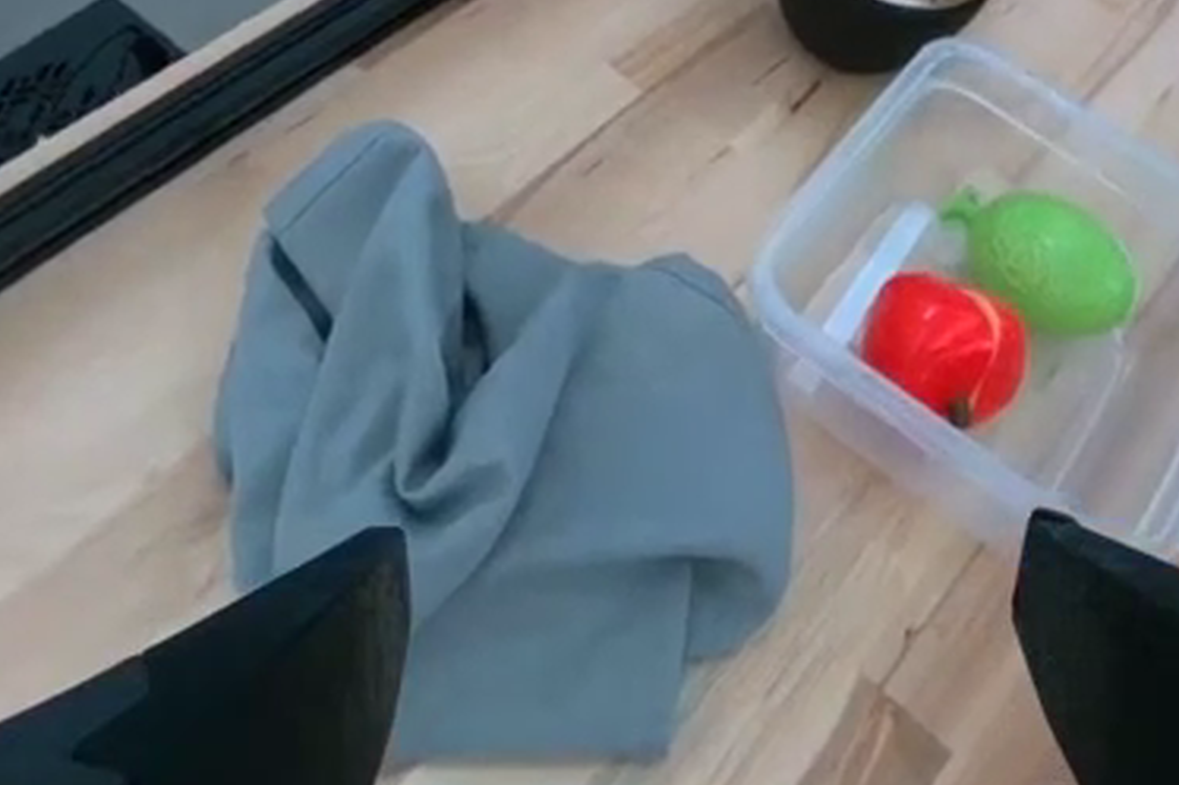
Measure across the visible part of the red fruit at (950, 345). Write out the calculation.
Actual size ≈ 6.0 cm
Edges: (880, 298), (1016, 389)
Size in pixels = sqrt((1016 - 880)^2 + (389 - 298)^2) = 164 px
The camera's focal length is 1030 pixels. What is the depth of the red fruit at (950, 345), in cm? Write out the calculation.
Depth = focal length * actual size / size in pixels = 1030 * 6.0 / 164 = 37.7 cm
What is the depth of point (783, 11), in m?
0.482
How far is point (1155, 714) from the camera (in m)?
0.082
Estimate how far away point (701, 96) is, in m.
0.465
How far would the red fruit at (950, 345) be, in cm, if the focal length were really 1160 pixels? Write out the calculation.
Depth = focal length * actual size / size in pixels = 1160 * 6.0 / 164 = 42.4 cm
